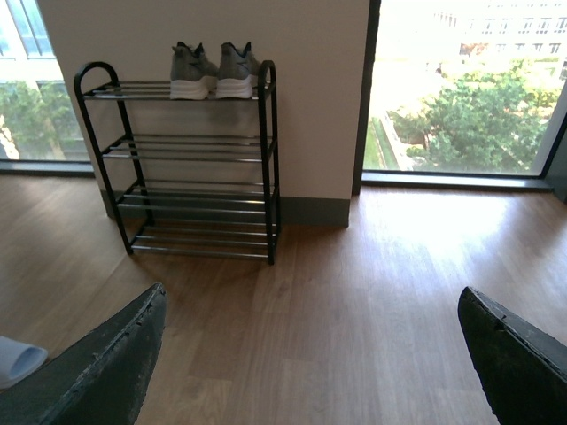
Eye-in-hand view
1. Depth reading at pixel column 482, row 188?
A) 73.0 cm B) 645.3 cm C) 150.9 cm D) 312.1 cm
C)
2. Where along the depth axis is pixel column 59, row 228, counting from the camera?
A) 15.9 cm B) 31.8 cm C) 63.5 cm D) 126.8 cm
D)
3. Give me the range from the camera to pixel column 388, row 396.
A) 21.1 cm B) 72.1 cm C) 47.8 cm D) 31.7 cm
B)
